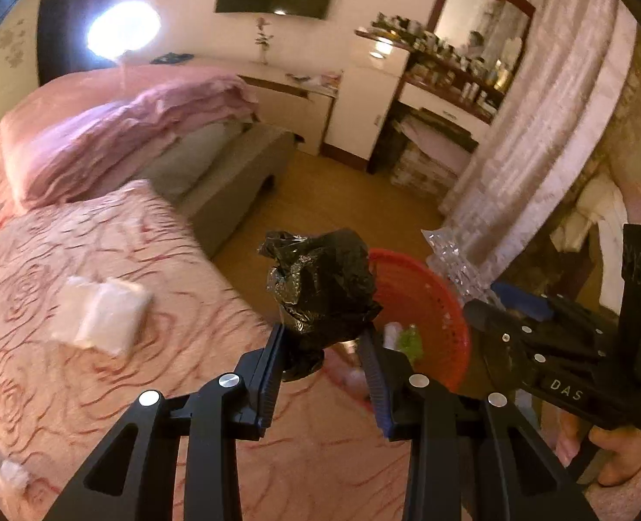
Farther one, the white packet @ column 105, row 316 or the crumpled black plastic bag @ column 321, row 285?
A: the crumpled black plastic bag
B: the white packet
B
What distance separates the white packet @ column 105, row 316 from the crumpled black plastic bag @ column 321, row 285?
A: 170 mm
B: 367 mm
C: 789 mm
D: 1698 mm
A
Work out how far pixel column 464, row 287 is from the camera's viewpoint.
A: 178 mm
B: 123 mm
A
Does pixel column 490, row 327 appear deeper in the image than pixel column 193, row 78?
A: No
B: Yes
A
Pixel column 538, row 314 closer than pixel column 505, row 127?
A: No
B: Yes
B
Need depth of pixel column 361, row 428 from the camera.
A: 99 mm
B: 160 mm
B
